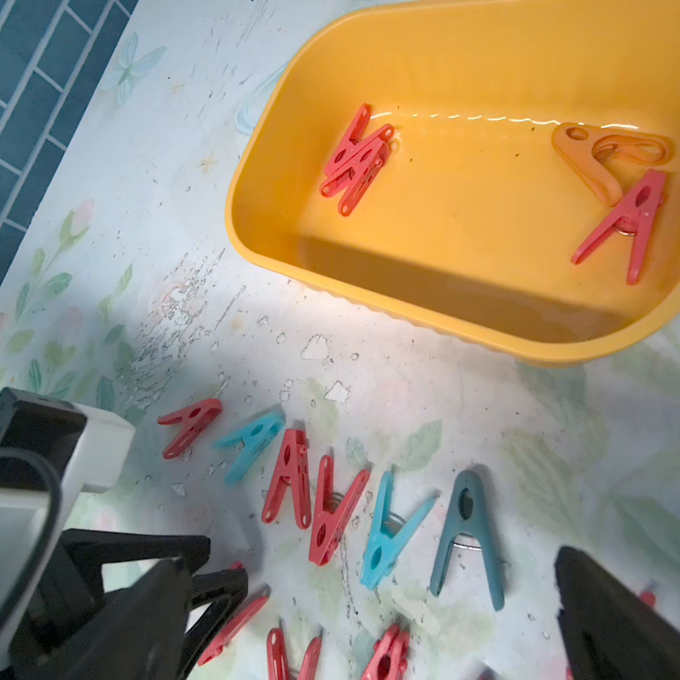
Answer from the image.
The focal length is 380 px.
If a cover slid in from the right edge of the image, would the red peg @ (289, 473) be hidden after or before the orange clothespin @ (588, 145)? Answer: after
Picture a shutter sliding down over the image from the top. Which gets covered first: the orange clothespin @ (588, 145) or the red peg? Answer: the orange clothespin
If a spotlight crossed the photo starting at the left edge, would it light the yellow box @ (463, 232) after or before lighting the centre? Answer: after
From the camera's view, which of left or right makes the statement 'the red clothespin @ (629, 218) lies to the ___ of the red peg' true? Answer: right
Suppose the gripper picks items starting from the bottom of the frame and working up. Which of the red clothespin @ (629, 218) or the red peg does it pick second? Answer: the red clothespin
The yellow box @ (463, 232) gets reached by a sideways scan starting at the image centre if the scan goes which way, right or left? Answer: right
